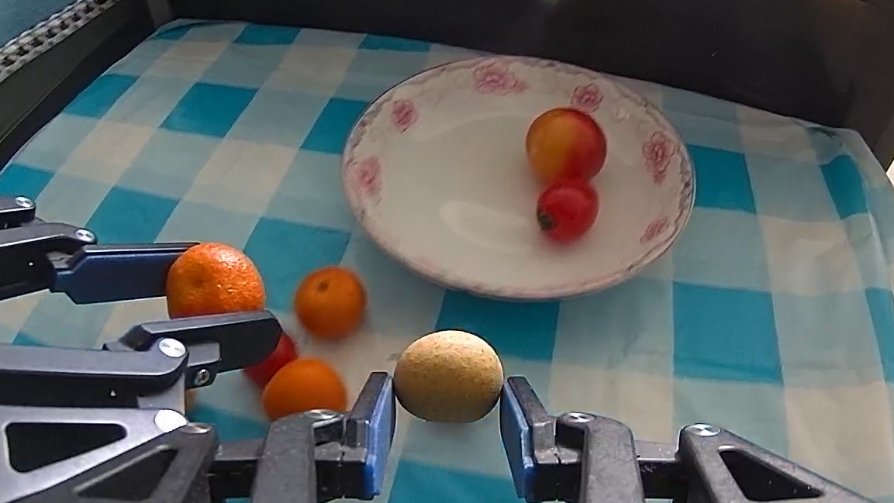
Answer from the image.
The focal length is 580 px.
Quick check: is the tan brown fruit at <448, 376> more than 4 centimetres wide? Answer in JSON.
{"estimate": false}

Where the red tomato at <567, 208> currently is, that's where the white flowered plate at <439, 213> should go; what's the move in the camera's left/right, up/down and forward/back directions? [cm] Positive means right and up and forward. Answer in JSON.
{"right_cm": 5.8, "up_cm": 0.0, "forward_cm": -3.0}

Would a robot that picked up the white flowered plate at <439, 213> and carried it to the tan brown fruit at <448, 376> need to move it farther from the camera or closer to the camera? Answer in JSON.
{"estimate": "closer"}

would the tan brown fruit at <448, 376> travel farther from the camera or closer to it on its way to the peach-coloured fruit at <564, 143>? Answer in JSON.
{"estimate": "farther"}

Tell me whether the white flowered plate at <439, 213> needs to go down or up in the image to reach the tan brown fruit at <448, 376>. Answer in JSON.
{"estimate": "down"}

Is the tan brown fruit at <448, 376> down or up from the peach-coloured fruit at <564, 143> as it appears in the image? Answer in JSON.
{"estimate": "down"}

